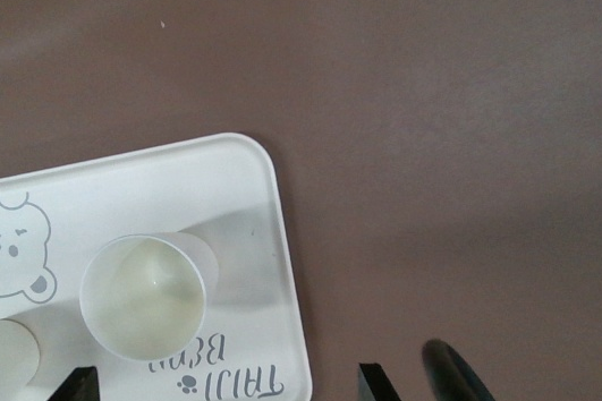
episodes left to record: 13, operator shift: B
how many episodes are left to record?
There are 13 episodes left to record.

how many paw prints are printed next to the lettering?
just one

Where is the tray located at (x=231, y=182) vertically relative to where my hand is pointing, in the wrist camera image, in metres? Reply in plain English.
The up/down offset of the tray located at (x=231, y=182) from the tool axis, in the gripper frame, is 0.062 metres up.

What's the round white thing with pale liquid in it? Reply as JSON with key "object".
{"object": "cup"}

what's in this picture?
A white tray with a cartoon bear and lettering sits on a brown surface, holding a white cup of pale liquid and part of another round white item, with dark gripper parts at the bottom edge.

